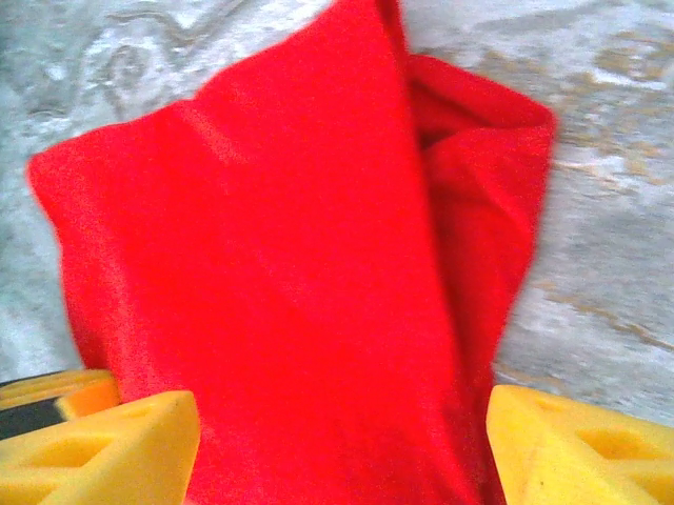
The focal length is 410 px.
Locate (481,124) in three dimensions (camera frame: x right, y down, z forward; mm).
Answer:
(51, -46, 146)

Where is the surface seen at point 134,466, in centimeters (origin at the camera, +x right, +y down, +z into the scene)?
(-3.4, 3.6, 6.8)

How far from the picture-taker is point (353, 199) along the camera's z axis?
5.94 inches

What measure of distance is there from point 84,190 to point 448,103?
0.614ft

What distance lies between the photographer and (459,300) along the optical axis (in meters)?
0.14

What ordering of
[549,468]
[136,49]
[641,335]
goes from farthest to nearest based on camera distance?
[136,49]
[641,335]
[549,468]

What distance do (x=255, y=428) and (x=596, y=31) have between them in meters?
0.19

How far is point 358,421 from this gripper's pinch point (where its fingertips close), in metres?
0.07

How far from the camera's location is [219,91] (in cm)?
19.3

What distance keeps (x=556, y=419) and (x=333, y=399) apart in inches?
3.81

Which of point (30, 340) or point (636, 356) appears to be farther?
point (30, 340)

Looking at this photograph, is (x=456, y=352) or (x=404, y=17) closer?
(x=456, y=352)

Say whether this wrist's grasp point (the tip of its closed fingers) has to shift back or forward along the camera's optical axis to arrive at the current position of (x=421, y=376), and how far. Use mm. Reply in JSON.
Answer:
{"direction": "forward", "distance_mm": 45}

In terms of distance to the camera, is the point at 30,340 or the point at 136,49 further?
the point at 30,340

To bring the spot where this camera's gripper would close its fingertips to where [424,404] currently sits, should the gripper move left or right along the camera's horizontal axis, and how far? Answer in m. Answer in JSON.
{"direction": "right", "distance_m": 0.028}

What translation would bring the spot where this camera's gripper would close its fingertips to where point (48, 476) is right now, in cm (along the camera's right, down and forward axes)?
(-4.4, -0.2, -3.3)

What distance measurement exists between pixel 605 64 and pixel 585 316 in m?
0.08

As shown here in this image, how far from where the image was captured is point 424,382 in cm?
13.8

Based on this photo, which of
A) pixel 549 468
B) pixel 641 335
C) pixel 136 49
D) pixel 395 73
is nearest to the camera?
pixel 549 468

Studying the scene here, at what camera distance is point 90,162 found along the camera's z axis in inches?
8.48

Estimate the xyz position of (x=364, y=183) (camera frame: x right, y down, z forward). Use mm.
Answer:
(10, -25, 148)

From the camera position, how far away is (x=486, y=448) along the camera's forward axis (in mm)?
139

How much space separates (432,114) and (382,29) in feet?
0.12

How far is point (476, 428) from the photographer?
0.14 meters

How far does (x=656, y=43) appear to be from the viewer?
121 millimetres

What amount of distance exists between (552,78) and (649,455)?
117 mm

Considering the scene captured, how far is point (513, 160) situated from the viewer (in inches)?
5.38
